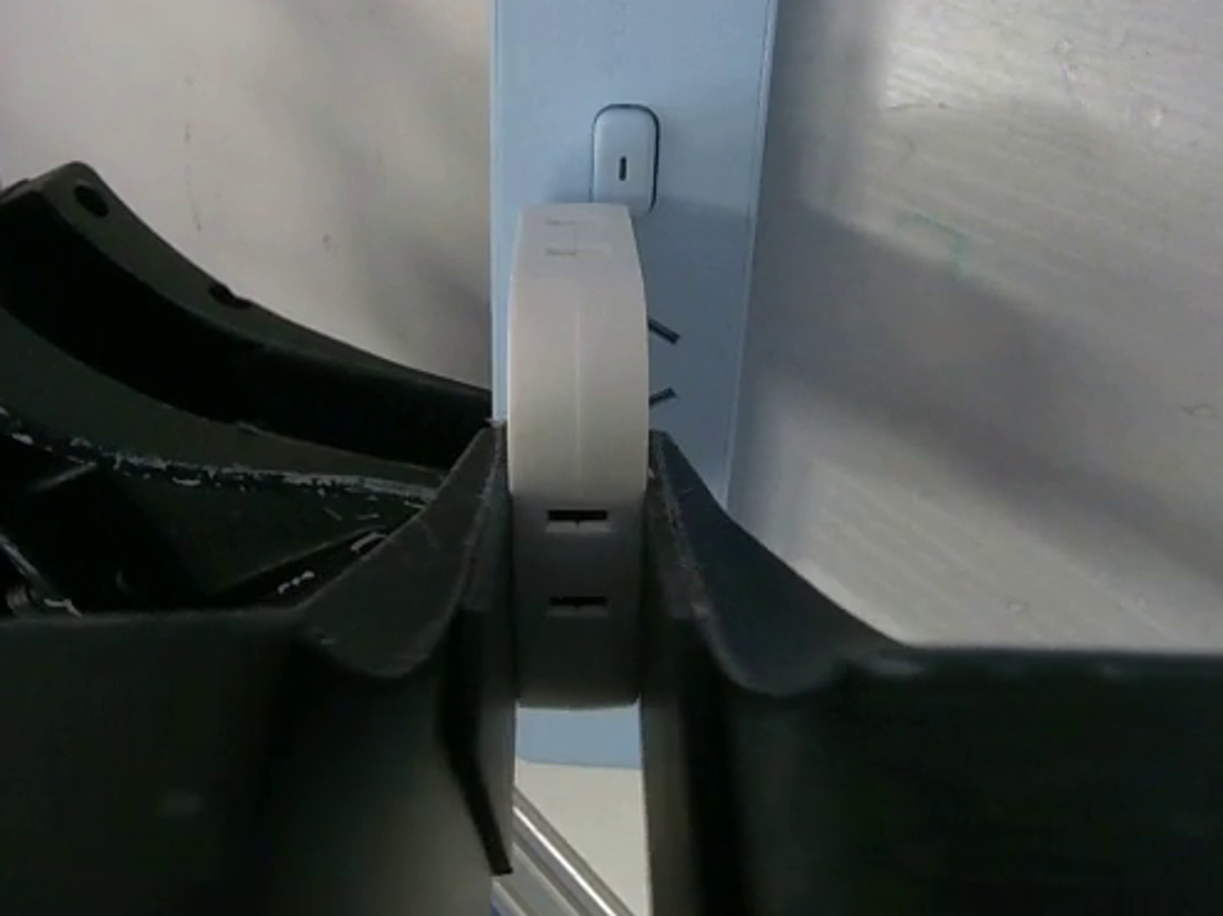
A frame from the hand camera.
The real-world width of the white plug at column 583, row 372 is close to 1.7 centimetres.
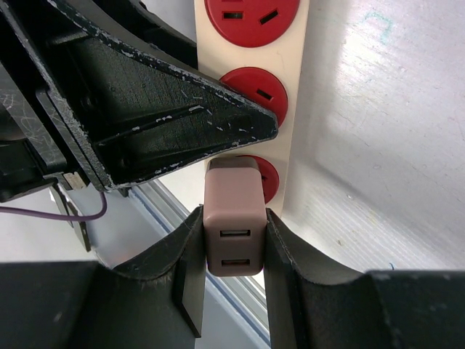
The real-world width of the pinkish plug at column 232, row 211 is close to 2.7 centimetres.
